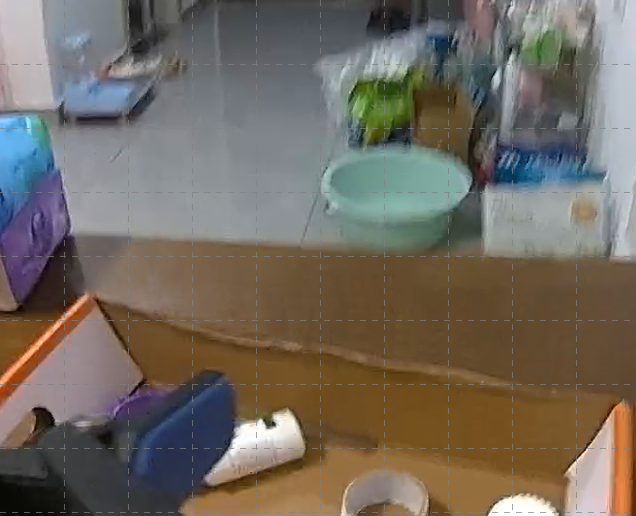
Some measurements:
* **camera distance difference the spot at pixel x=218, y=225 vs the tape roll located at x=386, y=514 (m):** 1.84
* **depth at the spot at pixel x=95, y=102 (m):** 2.85
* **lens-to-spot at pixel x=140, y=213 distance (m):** 2.29
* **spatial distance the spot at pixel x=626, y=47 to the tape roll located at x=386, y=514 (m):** 1.50
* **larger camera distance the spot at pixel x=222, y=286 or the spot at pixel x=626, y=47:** spot at pixel x=626, y=47
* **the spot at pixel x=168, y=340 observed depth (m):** 0.45
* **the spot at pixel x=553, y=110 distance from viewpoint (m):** 1.95
